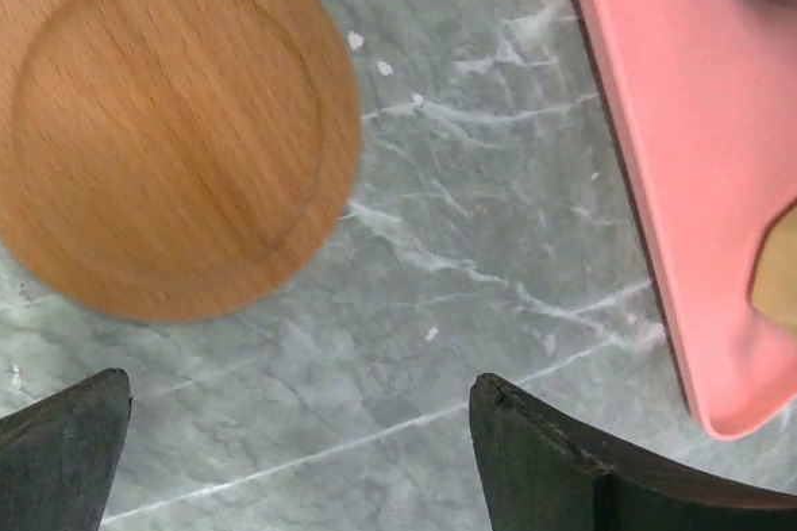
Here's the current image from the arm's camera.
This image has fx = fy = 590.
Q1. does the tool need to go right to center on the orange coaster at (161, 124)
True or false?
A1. false

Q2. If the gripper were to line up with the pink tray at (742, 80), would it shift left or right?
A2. right

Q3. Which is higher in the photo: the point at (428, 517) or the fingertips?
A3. the fingertips

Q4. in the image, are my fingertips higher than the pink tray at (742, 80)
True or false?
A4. false

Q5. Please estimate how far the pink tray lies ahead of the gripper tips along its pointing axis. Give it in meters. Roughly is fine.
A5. 0.11 metres

